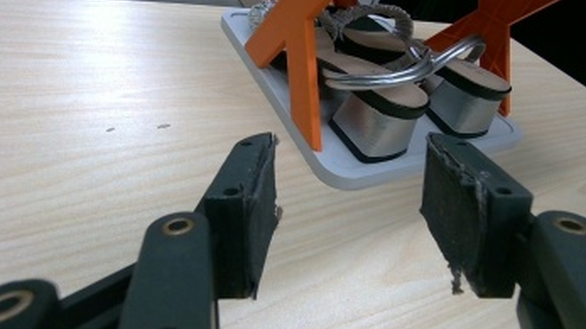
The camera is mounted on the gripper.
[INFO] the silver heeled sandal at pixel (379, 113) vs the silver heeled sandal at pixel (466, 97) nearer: silver heeled sandal at pixel (379, 113)
